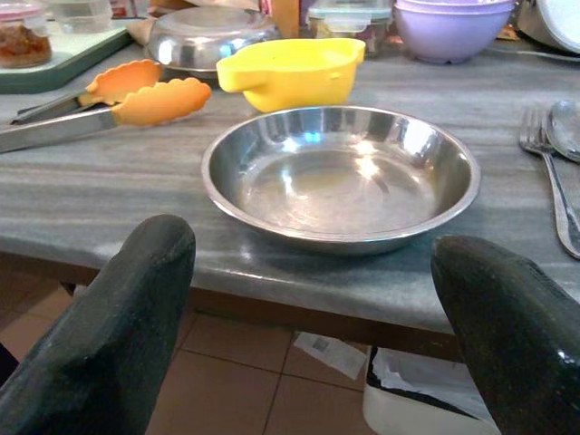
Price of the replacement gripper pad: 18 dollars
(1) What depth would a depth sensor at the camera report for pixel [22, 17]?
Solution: ~16.2 inches
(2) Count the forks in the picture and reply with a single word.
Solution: One
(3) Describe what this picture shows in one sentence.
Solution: Two dark gripper fingers frame a shiny metal dish on a grey countertop, with tongs, cutlery, bowls and food containers around it.
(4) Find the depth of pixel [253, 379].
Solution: ~34.4 inches
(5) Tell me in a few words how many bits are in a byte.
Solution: Eight bits
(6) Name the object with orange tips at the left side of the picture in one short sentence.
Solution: It is a pair of metal tongs.
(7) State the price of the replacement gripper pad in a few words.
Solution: 18 dollars
